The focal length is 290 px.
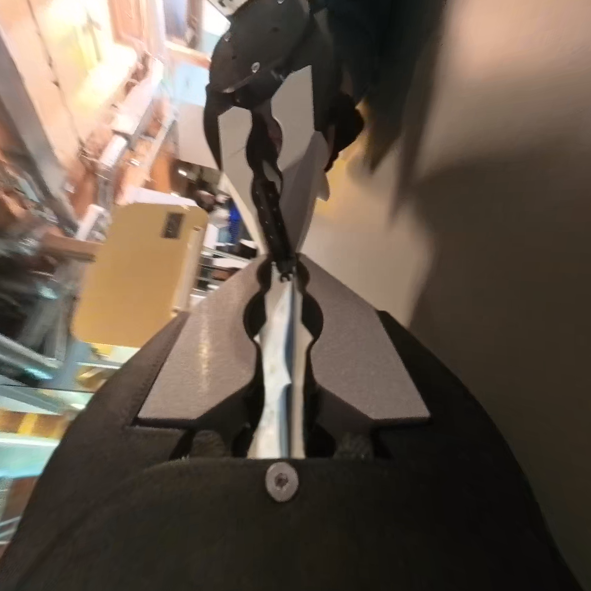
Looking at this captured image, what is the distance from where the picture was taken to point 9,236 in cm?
260.2

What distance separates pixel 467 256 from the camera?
106mm

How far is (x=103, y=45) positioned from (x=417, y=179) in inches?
247.76

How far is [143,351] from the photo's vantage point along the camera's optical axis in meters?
0.079

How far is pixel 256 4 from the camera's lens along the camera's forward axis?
0.169 m

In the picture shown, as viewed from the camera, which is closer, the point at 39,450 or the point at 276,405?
the point at 276,405

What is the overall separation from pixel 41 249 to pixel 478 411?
3.842m

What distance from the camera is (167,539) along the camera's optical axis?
0.044m

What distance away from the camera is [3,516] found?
374.2 cm

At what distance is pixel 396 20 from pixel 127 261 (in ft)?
2.039

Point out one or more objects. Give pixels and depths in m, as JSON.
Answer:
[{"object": "beam", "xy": [269, 210], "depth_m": 0.143}]

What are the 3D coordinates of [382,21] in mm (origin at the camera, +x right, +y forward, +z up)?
(63, 204, 199)

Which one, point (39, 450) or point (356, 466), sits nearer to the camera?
point (356, 466)

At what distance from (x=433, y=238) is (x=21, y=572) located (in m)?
0.146

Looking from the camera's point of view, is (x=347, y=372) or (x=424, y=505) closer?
(x=424, y=505)

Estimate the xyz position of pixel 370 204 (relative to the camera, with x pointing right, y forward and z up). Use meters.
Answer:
(0.049, 0.189, 0.061)

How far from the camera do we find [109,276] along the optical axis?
0.607 m

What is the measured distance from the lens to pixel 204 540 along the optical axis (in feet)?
0.145
